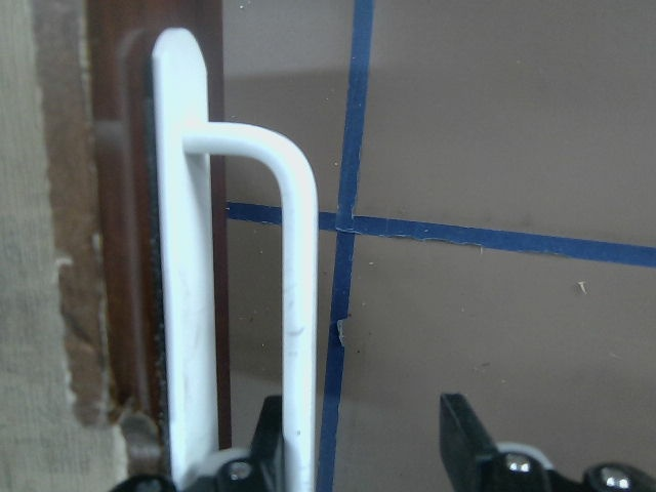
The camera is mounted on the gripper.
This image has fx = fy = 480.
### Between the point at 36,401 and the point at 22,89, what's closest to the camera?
point at 22,89

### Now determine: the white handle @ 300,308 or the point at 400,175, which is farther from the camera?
point at 400,175

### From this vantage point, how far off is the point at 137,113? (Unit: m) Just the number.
0.113

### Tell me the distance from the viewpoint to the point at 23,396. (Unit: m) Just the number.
0.131

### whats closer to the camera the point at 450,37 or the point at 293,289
point at 293,289

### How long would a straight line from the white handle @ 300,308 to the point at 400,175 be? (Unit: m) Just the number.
0.141

